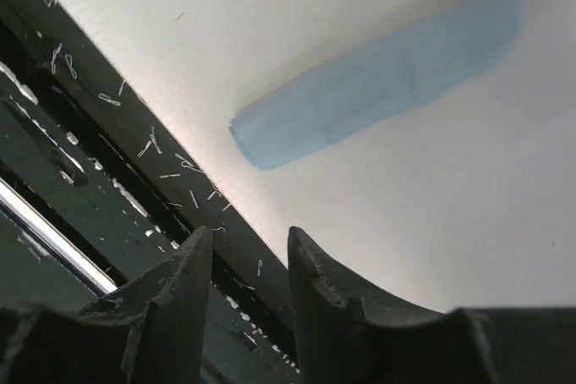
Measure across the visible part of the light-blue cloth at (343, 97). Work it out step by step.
True size ≈ 14.7 cm
Opposite edges: (238, 146), (519, 17)
Size in pixels = √((519 − 238)² + (146 − 17)²) = 309 px
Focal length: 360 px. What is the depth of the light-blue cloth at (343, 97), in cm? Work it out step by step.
Distance = focal length × true size / size in pixels = 360 × 14.7 / 309 = 17.1 cm
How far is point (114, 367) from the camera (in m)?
0.050
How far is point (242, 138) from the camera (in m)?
0.191
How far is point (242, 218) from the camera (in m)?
0.221
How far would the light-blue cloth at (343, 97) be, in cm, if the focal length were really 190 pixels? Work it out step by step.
Distance = focal length × true size / size in pixels = 190 × 14.7 / 309 = 9.0 cm
